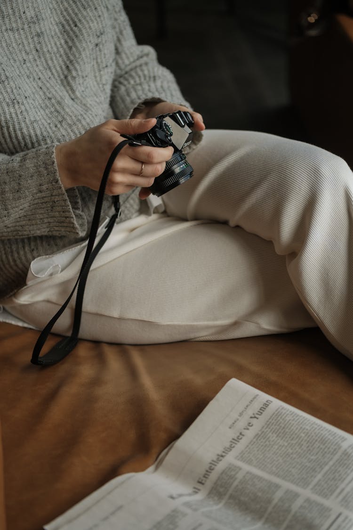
Query: Give me the range from the camera to point (132, 297). I need it in cm.
Result: 117.7 cm
Query: For this image, determine the depth of the strap loop. I need it in cm.
Result: 116.4 cm
Query: what's the real distance the strap loop at (81, 278) to the black film camera at (167, 138)
I need it in cm.
Result: 20.9 cm
Query: What's the distance to the camera lens from the camera position? I need it in cm.
Result: 113.4 cm
Query: Estimate the distance that separates point (27, 52) and the camera lens at (172, 174). I need it in cm.
Result: 26.9 cm
